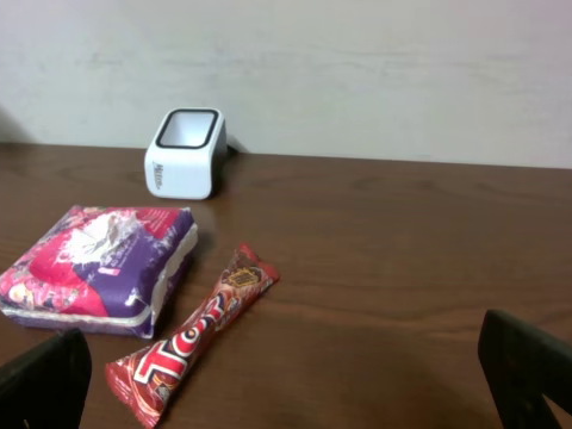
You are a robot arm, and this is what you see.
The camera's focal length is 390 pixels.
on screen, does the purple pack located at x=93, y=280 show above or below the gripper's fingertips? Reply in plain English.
The purple pack located at x=93, y=280 appears above the gripper's fingertips in the photo.
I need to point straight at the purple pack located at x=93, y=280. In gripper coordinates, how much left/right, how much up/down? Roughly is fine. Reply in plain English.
The alignment correction needed for the purple pack located at x=93, y=280 in the tool frame is 14 cm left and 9 cm down.
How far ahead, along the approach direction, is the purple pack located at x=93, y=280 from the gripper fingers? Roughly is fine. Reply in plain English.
The approach depth from the fingertips to the purple pack located at x=93, y=280 is about 17 cm.
